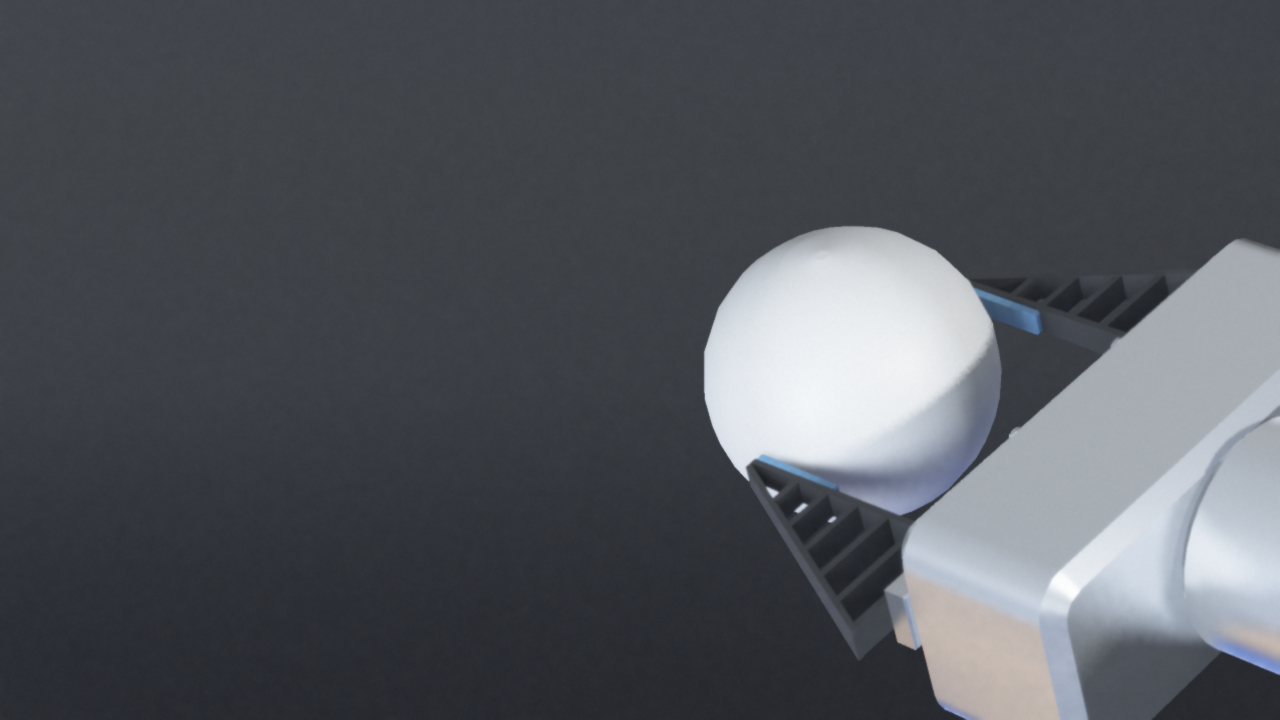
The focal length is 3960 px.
What's the camera's distance to the ball @ (855,366)? Answer: Approximately 85.6 centimetres.
What's the camera's distance to pixel (719,311)? Answer: Approximately 88.5 centimetres.
What's the camera's distance to pixel (409,631)? Answer: Approximately 163.2 centimetres.
